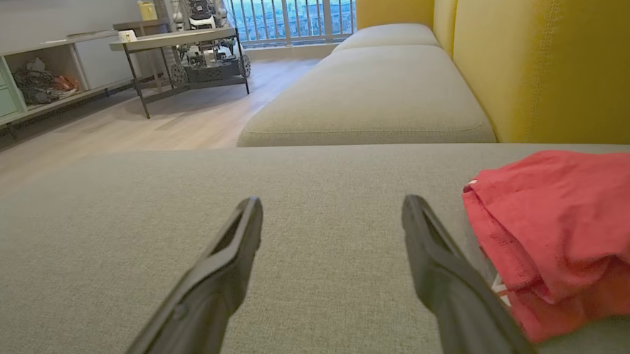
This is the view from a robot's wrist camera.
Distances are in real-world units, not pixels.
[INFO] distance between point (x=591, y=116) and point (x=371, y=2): 252.2 centimetres.
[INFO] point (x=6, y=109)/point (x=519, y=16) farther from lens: Point (x=6, y=109).
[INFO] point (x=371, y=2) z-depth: 273.7 centimetres.
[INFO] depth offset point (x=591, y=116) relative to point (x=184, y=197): 13.5 centimetres.
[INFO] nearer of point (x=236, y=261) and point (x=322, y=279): Point (x=236, y=261).
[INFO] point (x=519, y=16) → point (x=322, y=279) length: 60.1 centimetres.
